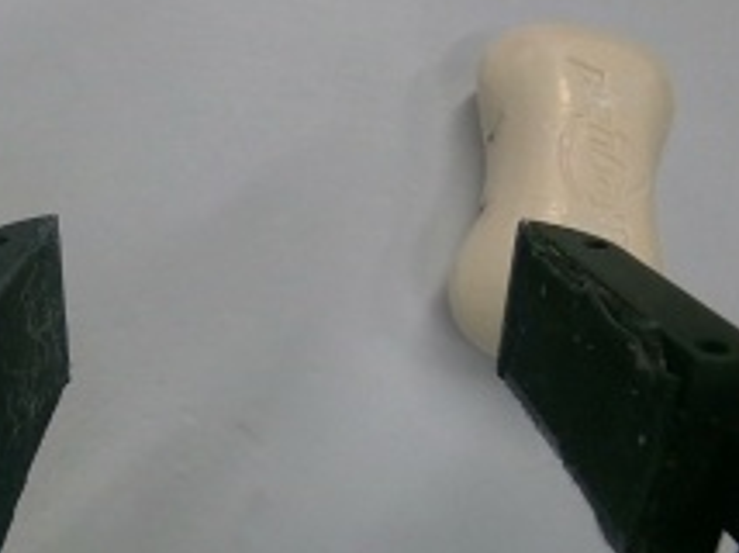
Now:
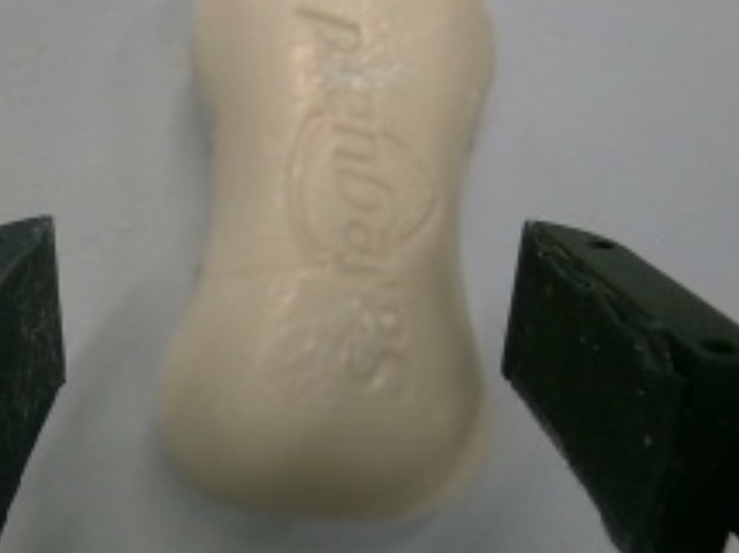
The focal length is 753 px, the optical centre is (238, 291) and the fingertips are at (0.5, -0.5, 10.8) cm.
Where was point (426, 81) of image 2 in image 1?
[642, 109]
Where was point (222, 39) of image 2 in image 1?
[512, 70]
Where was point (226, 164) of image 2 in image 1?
[512, 139]
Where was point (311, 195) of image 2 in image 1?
[574, 159]
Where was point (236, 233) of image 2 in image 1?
[521, 178]
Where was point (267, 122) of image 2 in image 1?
[545, 116]
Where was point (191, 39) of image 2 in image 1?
[481, 72]
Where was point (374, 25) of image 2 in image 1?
[613, 73]
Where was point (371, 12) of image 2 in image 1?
[611, 65]
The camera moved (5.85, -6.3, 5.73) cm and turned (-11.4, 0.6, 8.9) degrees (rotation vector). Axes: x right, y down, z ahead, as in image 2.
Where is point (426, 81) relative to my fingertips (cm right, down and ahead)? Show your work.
Same point in image 1: (642, 109)
Lens distortion: small
Corrected for the turn = (642, 109) rotated by (11.4, -0.6, -8.9) degrees = (617, -125)
Disparity in y = -125 - 81 = -206 px
Pixels from centre = -125 - 291 = -416 px
Depth = (focal length * move down - pixels from centre * move ahead) / disparity = (753 * (-6.3) - (-416) * 5.73) / (-206) = (-4743.9 - (-2383.68)) / (-206) = -2360.22 / (-206) = 11.5 cm
Right of the camera = (x - centre x) * depth / focal length = (426 - 238) * 11.5 / 753 = 2.9 cm
Down from the camera = (y - centre y) * depth / focal length = (81 - 291) * 11.5 / 753 = -3.2 cm
Offset = (right, down, depth) - fingertips = (2.9, -3.2, 11.5) - (0.5, -0.5, 10.8) = (2.4, -2.7, 0.7) cm
Between the fingers? no
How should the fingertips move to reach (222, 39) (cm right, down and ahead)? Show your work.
Same point in image 1: (512, 70)
Lens distortion: small
Corrected for the turn = (512, 70) rotated by (11.4, -0.6, -8.9) degrees = (474, -148)
Disparity in x = 474 - 222 = 252 px
Pixels from centre = 474 - 238 = 236 px
Depth = (focal length * move right - pixels from centre * move ahead) / disparity = (753 * 5.85 - 236 * 5.73) / 252 = (4405.05 - 1352.28) / 252 = 3052.77 / 252 = 12.1 cm
Right of the camera = (x - centre x) * depth / focal length = (222 - 238) * 12.1 / 753 = -0.3 cm
Down from the camera = (y - centre y) * depth / focal length = (39 - 291) * 12.1 / 753 = -4.0 cm
Offset = (right, down, depth) - fingertips = (-0.3, -4.0, 12.1) - (0.5, -0.5, 10.8) = (-0.8, -3.5, 1.3) cm
Between the fingers? no
